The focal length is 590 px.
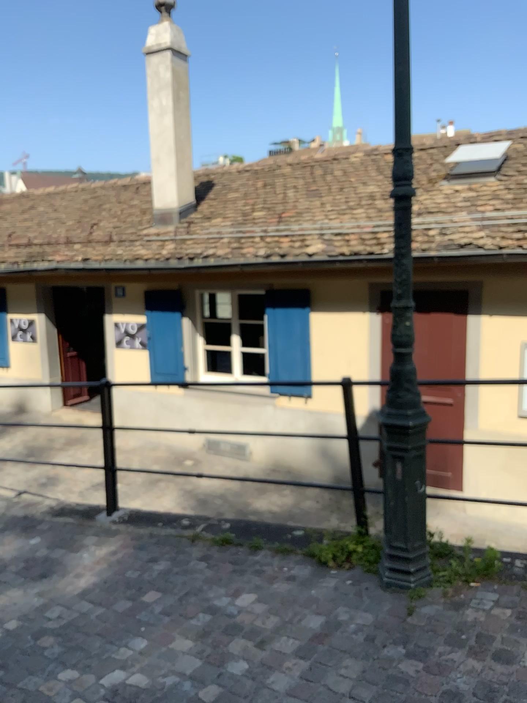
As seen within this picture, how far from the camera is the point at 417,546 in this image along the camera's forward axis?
9.41 ft

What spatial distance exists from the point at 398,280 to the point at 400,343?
296 millimetres

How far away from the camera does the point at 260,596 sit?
2973 millimetres

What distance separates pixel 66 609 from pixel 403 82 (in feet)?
10.0

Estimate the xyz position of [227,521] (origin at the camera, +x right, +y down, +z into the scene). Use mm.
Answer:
(-245, 1147, 3953)

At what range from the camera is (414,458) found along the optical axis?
2.80 meters

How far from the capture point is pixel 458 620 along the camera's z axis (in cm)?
258

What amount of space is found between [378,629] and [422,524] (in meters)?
0.57

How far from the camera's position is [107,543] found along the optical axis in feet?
12.8

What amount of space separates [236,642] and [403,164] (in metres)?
2.27

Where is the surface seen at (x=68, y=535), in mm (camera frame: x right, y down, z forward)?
(-1366, 1296, 4137)

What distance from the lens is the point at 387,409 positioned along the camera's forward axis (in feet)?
9.19

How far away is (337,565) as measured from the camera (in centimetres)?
317

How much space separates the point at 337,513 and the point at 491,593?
3.72 ft

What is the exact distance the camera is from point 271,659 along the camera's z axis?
2477mm

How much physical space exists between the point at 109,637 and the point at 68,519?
1870 mm

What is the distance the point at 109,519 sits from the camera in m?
4.37

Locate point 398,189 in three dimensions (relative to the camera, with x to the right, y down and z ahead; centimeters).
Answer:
(60, -72, 269)
